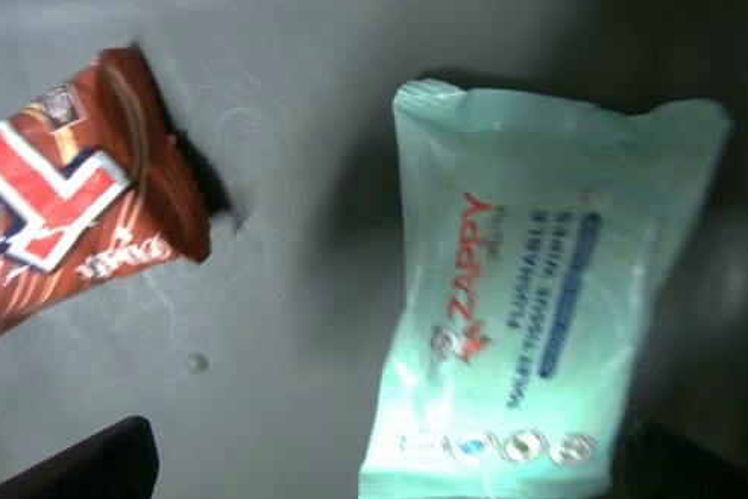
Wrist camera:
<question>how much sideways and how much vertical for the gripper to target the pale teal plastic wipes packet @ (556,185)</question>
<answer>41 mm to the right, 39 mm up</answer>
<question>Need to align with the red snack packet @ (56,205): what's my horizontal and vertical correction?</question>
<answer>73 mm to the left, 37 mm up</answer>
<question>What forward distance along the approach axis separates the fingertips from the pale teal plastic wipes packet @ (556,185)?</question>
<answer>44 mm</answer>
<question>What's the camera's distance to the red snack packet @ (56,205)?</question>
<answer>109 mm</answer>
